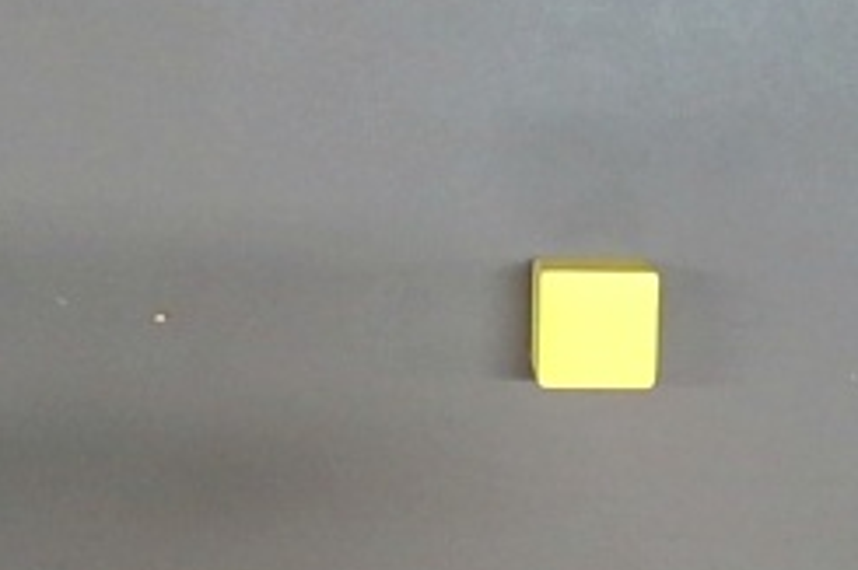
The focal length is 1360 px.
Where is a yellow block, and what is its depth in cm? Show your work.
Pixel: (597, 305)
Edges: (597, 260), (597, 389)
Span in the image = 389 − 260 = 129 px
True span ≈ 5.4 cm
Depth = focal length × true span / span in the image = 1360 × 5.4 / 129 = 56.9 cm
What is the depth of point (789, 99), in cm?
59.3
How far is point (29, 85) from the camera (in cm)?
59.4
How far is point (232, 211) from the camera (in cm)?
60.3
